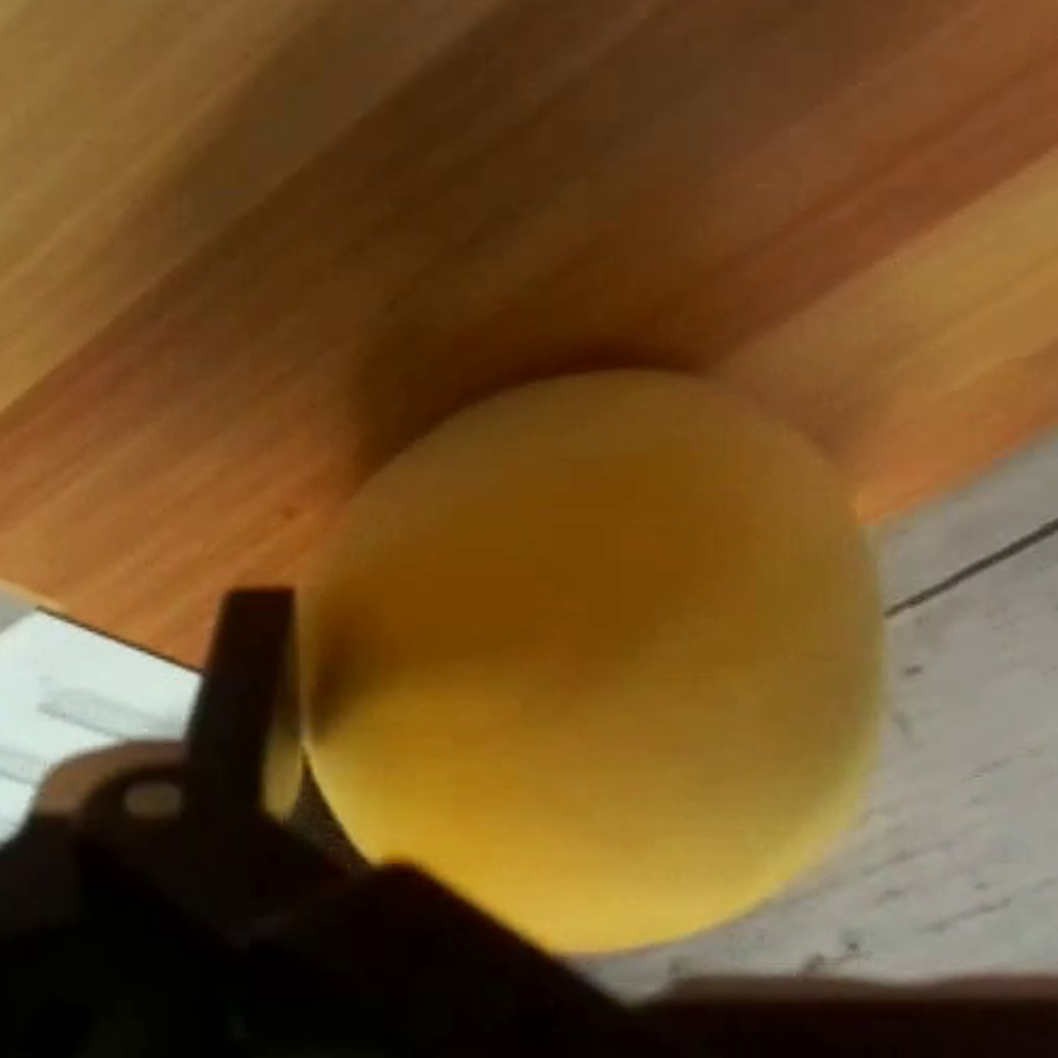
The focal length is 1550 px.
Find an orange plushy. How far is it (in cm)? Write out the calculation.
Pixel: (594, 666)
Opposite edges: (559, 377), (623, 950)
Apparent size = √((623 - 559)² + (950 - 377)²) = 577 px
Real size ≈ 6.0 cm
Depth = focal length × real size / apparent size = 1550 × 6.0 / 577 = 16.1 cm
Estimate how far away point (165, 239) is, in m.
0.157
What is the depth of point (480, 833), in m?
0.152
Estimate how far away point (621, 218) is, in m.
0.163
